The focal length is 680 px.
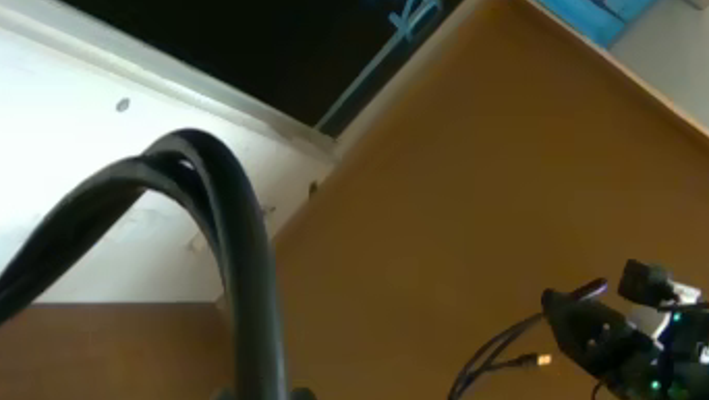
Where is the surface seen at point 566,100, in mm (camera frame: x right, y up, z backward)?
(329, 157, -1098)

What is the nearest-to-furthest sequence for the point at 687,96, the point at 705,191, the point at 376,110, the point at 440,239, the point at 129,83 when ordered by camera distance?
the point at 129,83 → the point at 705,191 → the point at 440,239 → the point at 376,110 → the point at 687,96

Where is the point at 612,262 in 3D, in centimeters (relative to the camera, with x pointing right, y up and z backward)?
(37.7, -9.1, -104.7)

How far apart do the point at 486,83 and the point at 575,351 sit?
56.3 cm

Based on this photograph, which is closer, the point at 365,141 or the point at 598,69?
the point at 598,69

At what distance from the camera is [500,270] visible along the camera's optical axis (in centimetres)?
111.3

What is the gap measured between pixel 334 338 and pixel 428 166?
1.138 feet

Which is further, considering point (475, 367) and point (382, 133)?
point (382, 133)

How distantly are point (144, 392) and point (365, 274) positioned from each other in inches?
17.52

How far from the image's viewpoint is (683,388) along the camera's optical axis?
2.275 ft

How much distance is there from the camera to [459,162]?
1164 millimetres

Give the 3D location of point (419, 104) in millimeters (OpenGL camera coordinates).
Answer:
(111, 169, -1206)

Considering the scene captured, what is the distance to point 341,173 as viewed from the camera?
125.4 cm

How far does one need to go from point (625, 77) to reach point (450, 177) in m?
0.30

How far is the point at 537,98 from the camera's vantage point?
3.674ft

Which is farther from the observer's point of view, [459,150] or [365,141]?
[365,141]

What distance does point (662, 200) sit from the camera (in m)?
1.03

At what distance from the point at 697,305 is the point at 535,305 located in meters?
0.33

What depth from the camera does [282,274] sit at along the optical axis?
1.28 meters

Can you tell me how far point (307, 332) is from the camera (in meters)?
1.24

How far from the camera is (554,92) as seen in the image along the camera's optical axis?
1.11 m

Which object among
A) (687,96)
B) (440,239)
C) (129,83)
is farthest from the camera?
(687,96)

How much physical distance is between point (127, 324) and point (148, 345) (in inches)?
1.80
